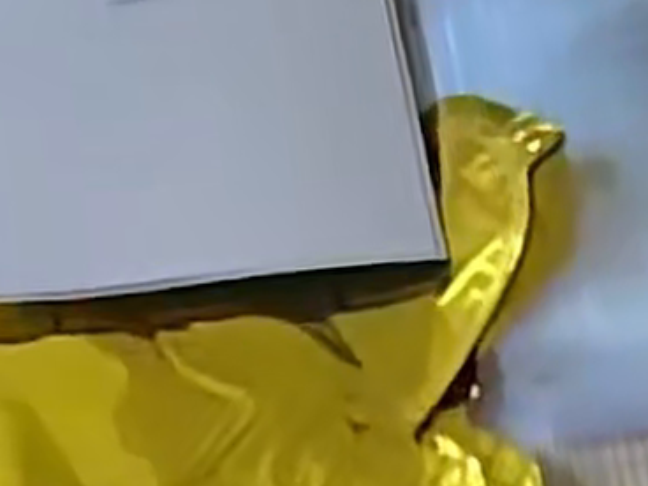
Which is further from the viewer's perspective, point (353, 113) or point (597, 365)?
point (353, 113)

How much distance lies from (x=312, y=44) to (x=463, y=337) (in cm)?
16.8

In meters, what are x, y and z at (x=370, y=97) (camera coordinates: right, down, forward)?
(0.018, -0.056, 0.524)

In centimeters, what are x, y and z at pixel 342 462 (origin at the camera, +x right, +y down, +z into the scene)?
(0.6, 6.6, 41.0)

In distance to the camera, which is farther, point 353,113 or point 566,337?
point 353,113

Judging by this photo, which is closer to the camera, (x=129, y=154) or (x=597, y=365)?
(x=597, y=365)

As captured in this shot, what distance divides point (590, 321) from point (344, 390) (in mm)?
84

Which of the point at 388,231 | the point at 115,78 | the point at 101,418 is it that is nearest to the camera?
the point at 101,418

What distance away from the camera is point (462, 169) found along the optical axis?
0.483 m

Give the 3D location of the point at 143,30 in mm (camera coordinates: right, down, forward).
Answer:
(-73, -86, 553)

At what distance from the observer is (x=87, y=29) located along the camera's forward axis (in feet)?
1.806

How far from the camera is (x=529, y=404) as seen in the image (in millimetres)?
421

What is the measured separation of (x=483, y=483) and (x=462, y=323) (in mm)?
58

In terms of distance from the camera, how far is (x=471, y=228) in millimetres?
458

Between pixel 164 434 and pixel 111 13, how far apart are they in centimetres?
20.7

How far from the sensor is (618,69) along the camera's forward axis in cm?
52.1

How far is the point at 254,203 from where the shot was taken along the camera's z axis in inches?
19.70

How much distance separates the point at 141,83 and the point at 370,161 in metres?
0.100

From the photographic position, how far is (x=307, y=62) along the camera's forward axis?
0.541m

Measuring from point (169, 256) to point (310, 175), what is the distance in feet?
0.199

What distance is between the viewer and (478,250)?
44.8cm

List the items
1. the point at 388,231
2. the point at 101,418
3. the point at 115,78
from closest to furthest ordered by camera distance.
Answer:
the point at 101,418
the point at 388,231
the point at 115,78

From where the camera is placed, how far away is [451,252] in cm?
45.8
